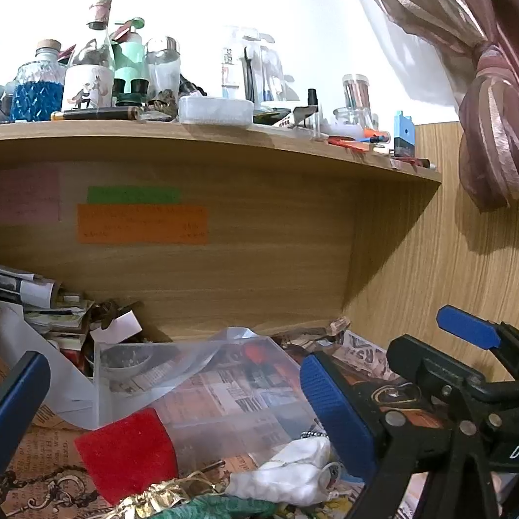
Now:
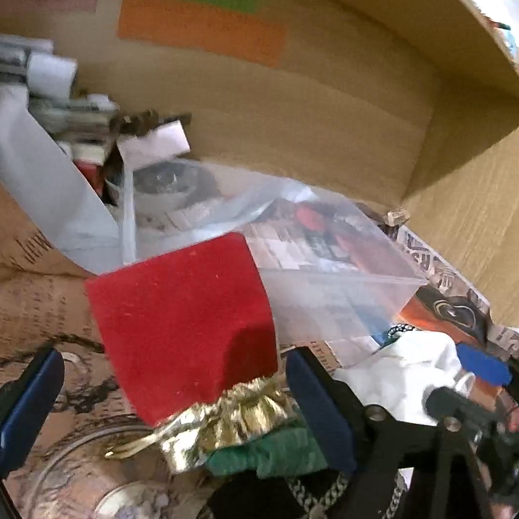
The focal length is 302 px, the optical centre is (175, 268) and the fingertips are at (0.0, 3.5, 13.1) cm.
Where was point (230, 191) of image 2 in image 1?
[178, 354]
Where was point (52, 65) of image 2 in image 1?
[36, 290]
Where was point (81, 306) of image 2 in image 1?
[77, 448]
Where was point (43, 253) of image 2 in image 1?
[49, 417]
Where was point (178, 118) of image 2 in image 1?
[131, 306]
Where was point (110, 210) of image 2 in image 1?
[91, 381]
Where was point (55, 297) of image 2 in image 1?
[60, 443]
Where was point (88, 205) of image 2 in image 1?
[75, 380]
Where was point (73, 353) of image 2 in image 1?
[74, 475]
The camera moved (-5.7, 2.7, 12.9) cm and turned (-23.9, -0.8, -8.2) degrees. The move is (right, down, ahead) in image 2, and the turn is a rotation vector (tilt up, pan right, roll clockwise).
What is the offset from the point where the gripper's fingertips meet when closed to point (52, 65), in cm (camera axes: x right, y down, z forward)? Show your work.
In image 1: (36, 290)
Lens distortion: too large to triangulate
Depth by eye ≈ 18.6 cm
Right of the camera ≈ -9.8 cm
Down from the camera ≈ -16.2 cm
From the fingertips = (right, down, depth) - fingertips = (-9.8, -16.2, 18.6) - (0.0, 3.5, 13.1) = (-9.8, -19.7, 5.5) cm
Between the fingers? no
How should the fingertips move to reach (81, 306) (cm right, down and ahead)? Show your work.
In image 1: (77, 448)
Lens distortion: too large to triangulate
Depth by eye ≈ 21.3 cm
Right of the camera ≈ -6.9 cm
Down from the camera ≈ 2.8 cm
From the fingertips = (right, down, depth) - fingertips = (-6.9, 2.8, 21.3) - (0.0, 3.5, 13.1) = (-6.9, -0.7, 8.2) cm
Between the fingers? no
